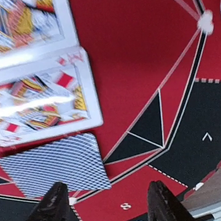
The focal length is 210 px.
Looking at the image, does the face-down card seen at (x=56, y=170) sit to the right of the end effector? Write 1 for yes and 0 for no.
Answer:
0
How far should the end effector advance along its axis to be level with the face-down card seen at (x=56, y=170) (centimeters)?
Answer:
Around 5.7 cm
